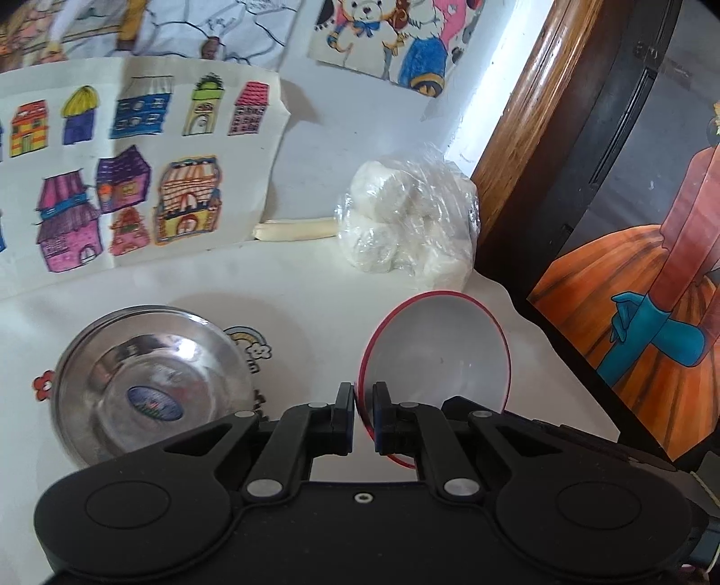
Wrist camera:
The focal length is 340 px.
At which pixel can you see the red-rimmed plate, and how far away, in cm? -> (434, 356), 18 centimeters
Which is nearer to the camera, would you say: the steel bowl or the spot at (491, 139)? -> the steel bowl
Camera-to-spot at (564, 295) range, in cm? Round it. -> 68 centimeters
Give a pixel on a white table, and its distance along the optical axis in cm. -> (306, 287), 39 centimeters
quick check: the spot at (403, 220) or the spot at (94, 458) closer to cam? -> the spot at (94, 458)
